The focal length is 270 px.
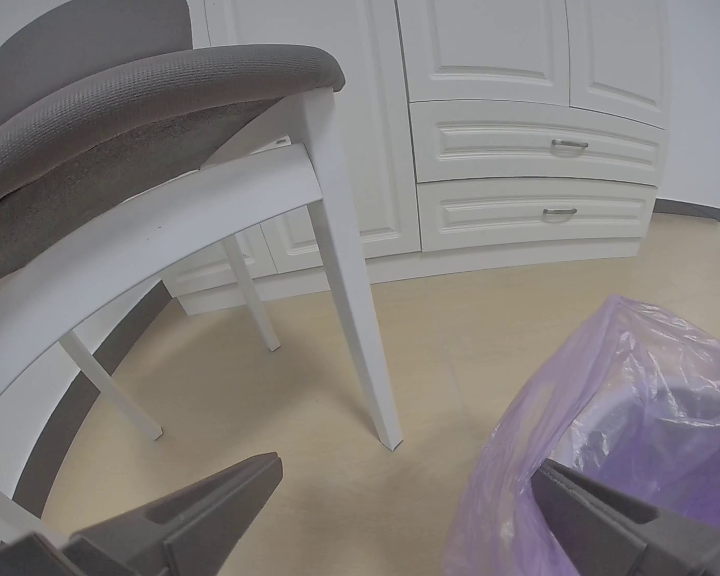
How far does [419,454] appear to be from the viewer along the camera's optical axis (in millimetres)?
331

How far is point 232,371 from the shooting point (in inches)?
22.63

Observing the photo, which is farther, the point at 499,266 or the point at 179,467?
the point at 499,266

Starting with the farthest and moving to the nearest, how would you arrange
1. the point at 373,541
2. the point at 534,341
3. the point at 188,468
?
1. the point at 534,341
2. the point at 188,468
3. the point at 373,541

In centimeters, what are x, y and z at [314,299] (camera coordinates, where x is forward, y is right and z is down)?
(76.7, -12.9, 3.2)

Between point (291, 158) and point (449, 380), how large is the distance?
417 millimetres

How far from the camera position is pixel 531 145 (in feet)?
1.744

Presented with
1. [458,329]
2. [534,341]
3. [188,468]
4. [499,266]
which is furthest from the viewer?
[499,266]

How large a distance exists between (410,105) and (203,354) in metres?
0.775

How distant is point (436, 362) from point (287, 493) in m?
0.339

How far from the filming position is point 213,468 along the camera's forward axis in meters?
0.369

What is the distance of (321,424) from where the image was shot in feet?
1.346

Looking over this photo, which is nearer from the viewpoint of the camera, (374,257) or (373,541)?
(373,541)

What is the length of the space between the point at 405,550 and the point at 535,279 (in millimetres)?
698

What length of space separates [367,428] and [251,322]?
0.485 meters

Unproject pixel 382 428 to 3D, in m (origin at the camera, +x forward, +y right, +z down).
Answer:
(0.318, 0.027, 0.183)

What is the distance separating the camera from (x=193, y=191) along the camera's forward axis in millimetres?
127

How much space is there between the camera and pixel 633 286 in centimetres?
52.6

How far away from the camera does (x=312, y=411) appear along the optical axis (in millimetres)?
439

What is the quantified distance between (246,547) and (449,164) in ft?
2.646

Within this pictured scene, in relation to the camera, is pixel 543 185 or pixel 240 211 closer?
pixel 240 211

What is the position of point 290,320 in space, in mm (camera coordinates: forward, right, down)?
(702, -186, 81)

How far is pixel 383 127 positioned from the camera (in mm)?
556
